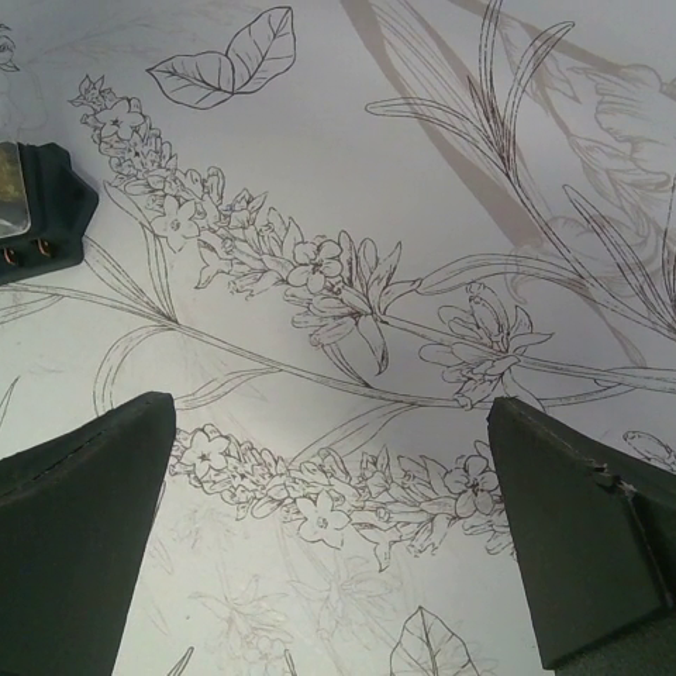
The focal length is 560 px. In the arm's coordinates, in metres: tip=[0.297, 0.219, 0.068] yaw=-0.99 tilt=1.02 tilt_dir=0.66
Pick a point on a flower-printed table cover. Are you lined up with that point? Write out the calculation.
Flower-printed table cover: at (383, 217)
Going straight down, the gripper lands at: (346, 411)
Gap right in the picture ≈ 0.016 m
Gap up in the picture ≈ 0.073 m
Picture right, in the arm's axes = (cos(yaw), sin(yaw)) = (cos(-0.99), sin(-0.99)) = (0.549, -0.836)
Picture up, in the arm's axes = (-sin(yaw), cos(yaw)) = (0.836, 0.549)
Move = gap right * picture right + gap up * picture up = 0.016 * (0.549, -0.836) + 0.073 * (0.836, 0.549) = (0.070, 0.027) m
Goal = tip + move = (0.297, 0.219) + (0.070, 0.027) = (0.367, 0.246) m
Length of the move = sqrt(0.070^2 + 0.027^2) = 0.075 m
Lined up (within 0.02 m)? 0.075 >= 0.02, so no
